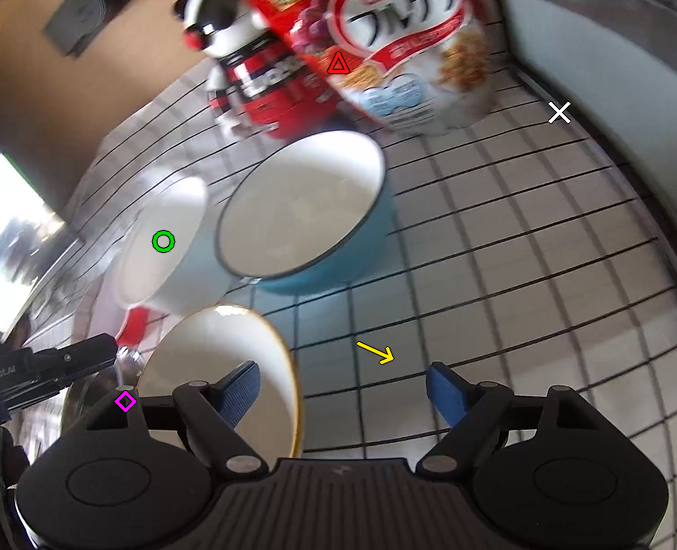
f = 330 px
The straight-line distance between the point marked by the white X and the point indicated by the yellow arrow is 11.4 in.
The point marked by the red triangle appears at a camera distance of 9.8 in.
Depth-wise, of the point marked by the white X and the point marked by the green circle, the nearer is the point marked by the white X.
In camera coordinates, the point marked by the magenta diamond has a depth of 2.8 in.
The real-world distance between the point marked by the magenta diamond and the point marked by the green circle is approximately 12.6 in.
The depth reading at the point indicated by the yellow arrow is 8.1 in.
